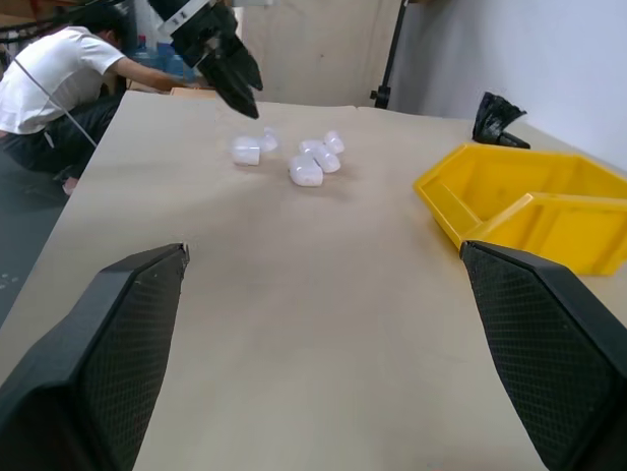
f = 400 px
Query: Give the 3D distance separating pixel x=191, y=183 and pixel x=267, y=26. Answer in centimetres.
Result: 70.8 centimetres
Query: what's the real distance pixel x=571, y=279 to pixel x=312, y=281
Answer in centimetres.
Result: 22.3 centimetres
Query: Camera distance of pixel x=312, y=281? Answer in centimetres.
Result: 29.0 centimetres
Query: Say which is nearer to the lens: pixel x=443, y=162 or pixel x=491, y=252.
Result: Pixel x=491, y=252
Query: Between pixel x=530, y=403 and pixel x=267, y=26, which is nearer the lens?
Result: Pixel x=530, y=403
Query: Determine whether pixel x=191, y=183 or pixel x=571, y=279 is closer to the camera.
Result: Pixel x=571, y=279
